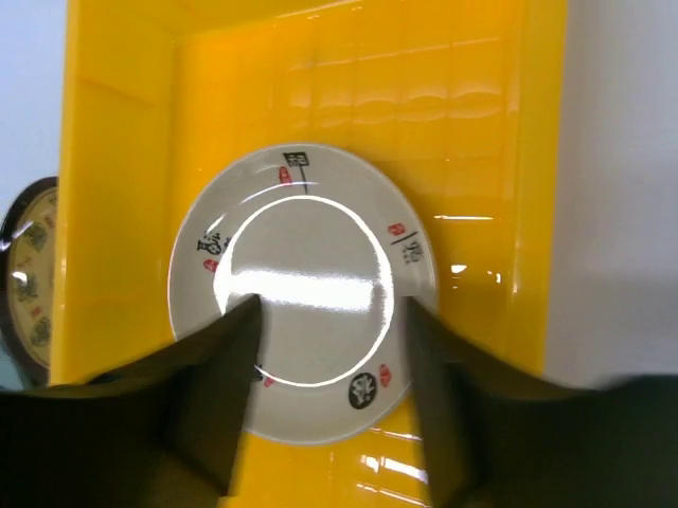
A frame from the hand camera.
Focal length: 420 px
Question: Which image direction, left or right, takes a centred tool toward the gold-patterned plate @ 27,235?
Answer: left

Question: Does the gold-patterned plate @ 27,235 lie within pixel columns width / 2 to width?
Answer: no

